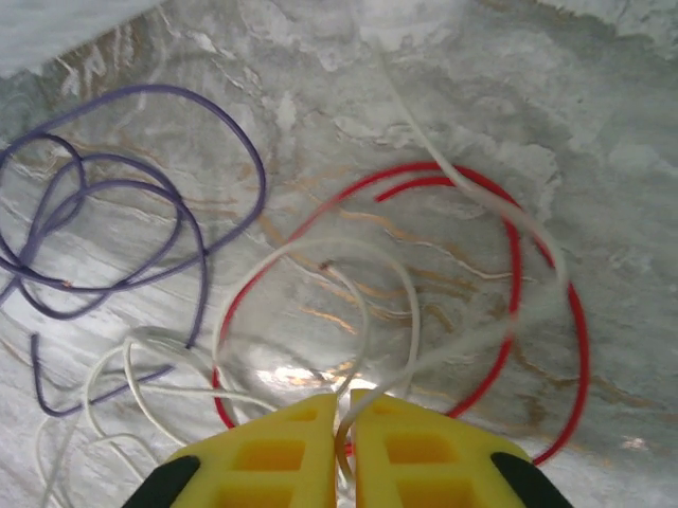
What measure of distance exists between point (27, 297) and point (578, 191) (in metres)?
0.185

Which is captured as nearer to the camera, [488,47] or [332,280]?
[488,47]

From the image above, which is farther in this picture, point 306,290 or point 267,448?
point 306,290

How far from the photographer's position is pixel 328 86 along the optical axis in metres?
0.102

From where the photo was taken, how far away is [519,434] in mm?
99

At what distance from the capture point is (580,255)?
8.9 centimetres

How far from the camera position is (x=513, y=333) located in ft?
0.315

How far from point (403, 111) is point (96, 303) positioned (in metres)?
0.120

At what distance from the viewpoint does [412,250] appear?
101 mm

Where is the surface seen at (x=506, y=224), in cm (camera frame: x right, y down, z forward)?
(3.7, -0.7, 9.3)

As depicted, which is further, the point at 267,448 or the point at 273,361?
the point at 273,361

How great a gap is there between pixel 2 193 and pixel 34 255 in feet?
0.086

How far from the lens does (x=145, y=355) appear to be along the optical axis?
138 mm

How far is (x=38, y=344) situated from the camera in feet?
0.517

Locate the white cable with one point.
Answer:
(319,246)

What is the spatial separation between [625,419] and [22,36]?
20.1 cm

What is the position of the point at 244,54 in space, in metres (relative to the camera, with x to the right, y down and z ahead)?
(-0.026, -0.053, 0.109)

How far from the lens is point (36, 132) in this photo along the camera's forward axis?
0.141 m
